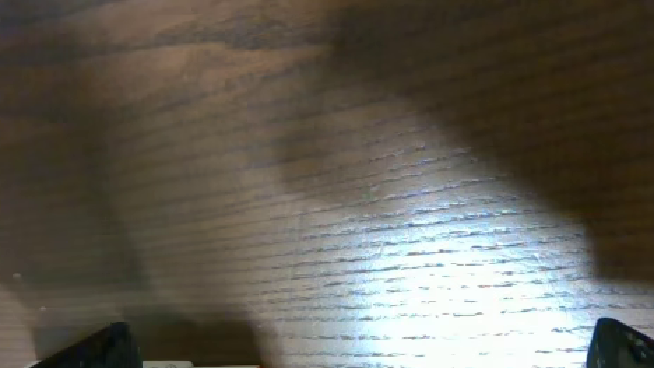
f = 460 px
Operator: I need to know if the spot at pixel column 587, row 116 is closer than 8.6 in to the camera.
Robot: yes
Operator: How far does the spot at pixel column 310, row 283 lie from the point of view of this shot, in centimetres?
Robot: The spot at pixel column 310, row 283 lies at roughly 13.9 cm from the camera.
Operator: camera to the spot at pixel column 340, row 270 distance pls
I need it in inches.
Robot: In this image, the depth of the spot at pixel column 340, row 270 is roughly 5.3 in.
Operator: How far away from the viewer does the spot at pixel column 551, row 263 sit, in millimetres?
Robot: Along the camera's viewing axis, the spot at pixel column 551, row 263 is 109 mm out.
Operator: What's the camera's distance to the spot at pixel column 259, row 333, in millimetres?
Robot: Looking through the camera, the spot at pixel column 259, row 333 is about 152 mm away.
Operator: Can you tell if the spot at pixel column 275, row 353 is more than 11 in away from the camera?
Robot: no
